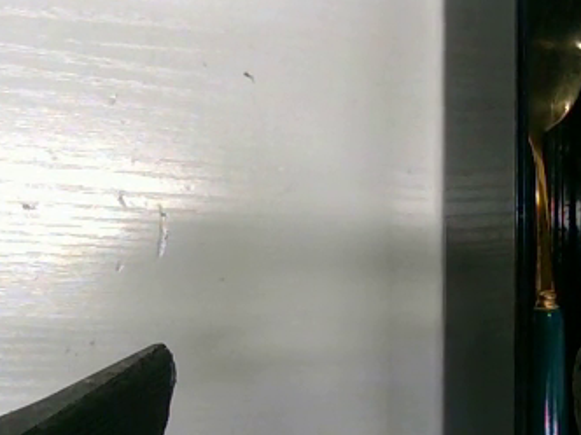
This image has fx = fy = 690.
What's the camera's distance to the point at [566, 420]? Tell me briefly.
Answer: The depth is 20.6 cm.
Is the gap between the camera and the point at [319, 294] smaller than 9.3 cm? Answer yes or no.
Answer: No
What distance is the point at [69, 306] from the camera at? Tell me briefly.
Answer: It's 20.4 cm away.
